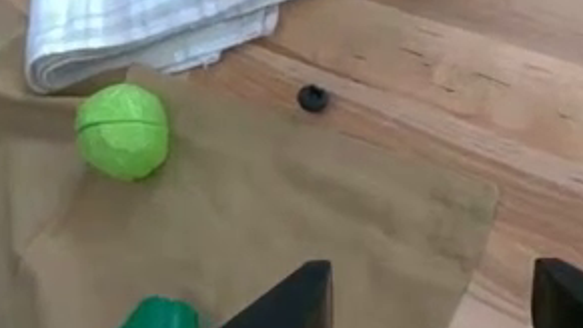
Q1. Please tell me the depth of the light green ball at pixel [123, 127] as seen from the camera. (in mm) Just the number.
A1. 341

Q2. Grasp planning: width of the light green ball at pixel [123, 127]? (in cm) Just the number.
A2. 4.7

